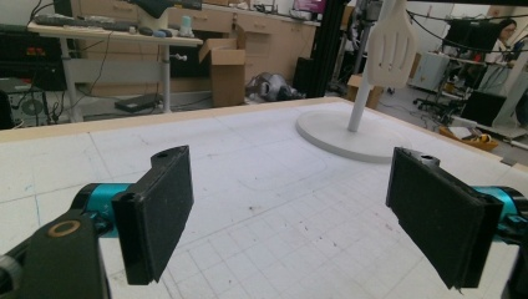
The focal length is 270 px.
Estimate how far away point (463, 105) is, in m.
3.24
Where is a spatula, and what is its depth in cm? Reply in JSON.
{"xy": [392, 39], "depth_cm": 42.3}
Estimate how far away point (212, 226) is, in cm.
25.2
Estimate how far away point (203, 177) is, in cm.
32.1
